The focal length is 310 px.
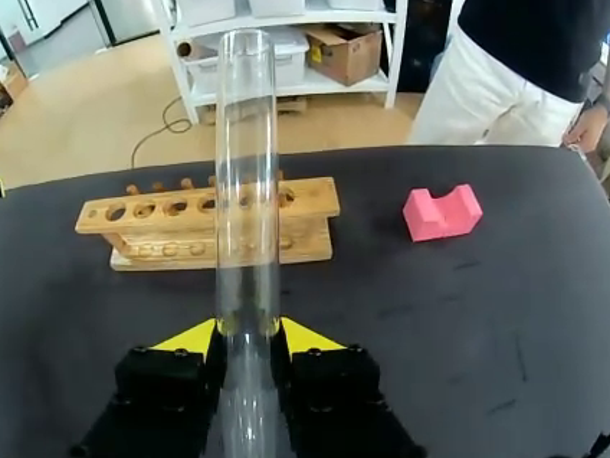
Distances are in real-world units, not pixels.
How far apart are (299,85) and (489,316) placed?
1.49m

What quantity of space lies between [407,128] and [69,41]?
4379mm

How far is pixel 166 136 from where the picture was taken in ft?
5.13

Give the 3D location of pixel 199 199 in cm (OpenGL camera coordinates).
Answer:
(-8.8, 2.5, -24.4)

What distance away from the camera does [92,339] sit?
0.815 feet

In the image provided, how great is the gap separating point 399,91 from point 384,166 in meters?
1.64

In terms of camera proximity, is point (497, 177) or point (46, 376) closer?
point (46, 376)

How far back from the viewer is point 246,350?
9.5 cm

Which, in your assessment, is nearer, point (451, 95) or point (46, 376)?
point (46, 376)

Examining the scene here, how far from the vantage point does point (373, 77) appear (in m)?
1.55

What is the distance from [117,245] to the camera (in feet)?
0.90

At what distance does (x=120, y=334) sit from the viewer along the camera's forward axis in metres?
0.26

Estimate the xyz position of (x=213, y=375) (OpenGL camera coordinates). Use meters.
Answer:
(-0.026, -0.045, -0.082)

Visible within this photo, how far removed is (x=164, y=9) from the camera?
0.99m

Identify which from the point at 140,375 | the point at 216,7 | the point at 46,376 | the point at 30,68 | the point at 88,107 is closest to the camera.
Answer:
the point at 140,375

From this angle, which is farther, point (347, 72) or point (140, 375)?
point (347, 72)

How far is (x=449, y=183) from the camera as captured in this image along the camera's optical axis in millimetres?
366

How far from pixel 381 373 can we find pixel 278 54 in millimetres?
1425

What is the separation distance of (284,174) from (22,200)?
44.0 cm

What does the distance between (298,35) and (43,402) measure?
1685mm

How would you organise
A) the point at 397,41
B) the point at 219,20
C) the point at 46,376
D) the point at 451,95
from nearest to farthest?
1. the point at 46,376
2. the point at 451,95
3. the point at 219,20
4. the point at 397,41

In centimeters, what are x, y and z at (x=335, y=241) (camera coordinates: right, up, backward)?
(3.3, -1.3, -32.1)

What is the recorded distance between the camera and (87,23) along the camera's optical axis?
8.975 feet
